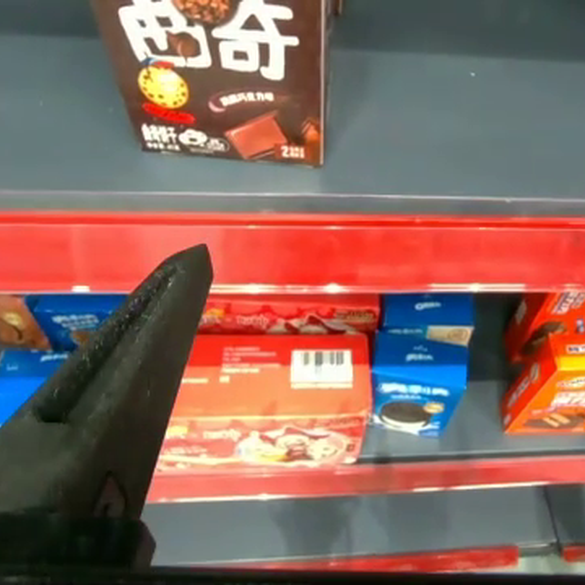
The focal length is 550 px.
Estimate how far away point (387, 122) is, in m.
0.29
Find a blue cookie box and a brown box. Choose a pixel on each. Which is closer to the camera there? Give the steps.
Blue cookie box: at (26, 366), depth ~ 55.9 cm
Brown box: at (221, 78), depth ~ 22.2 cm
Compare the depths: 22.2 < 55.9
Answer: brown box
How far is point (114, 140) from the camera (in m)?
0.27
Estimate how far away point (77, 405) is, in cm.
8.2
